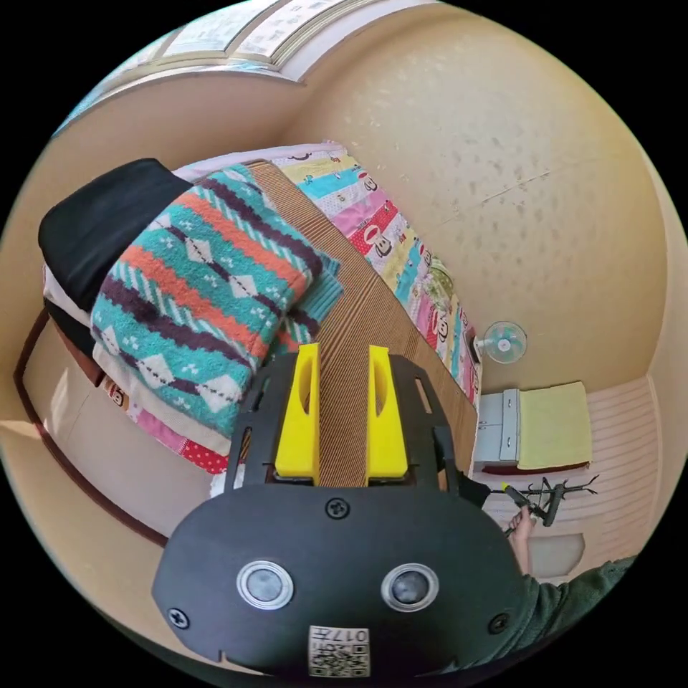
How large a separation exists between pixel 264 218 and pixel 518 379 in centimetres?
267.4

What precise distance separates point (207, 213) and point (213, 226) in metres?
0.024

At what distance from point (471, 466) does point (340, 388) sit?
1175mm

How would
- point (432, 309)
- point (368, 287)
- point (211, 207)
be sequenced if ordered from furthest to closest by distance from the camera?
1. point (432, 309)
2. point (368, 287)
3. point (211, 207)

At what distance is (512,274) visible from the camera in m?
1.082

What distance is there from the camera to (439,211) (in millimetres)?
1011

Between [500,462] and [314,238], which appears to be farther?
[500,462]

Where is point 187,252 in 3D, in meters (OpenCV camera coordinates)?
(-0.186, -0.114, 0.175)

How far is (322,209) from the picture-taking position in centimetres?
66.4

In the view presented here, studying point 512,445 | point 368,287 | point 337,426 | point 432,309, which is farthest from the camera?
point 512,445

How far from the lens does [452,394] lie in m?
1.034

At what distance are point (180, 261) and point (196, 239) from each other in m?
0.036

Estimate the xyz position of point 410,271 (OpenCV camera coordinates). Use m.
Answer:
(0.342, -0.417, 0.995)

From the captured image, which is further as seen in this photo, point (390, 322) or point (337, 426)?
point (390, 322)

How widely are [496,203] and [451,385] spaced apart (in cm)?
114.5

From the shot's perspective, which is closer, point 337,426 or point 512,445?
point 337,426

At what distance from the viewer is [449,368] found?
1077 mm

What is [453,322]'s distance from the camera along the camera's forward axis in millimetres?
1274

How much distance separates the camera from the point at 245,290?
21.7 centimetres

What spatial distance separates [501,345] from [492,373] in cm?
86.4

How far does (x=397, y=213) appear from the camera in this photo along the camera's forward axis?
42.52 inches

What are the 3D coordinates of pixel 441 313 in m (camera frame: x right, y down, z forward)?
(0.589, -0.228, 1.156)

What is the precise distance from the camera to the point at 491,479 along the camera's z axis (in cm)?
170.2
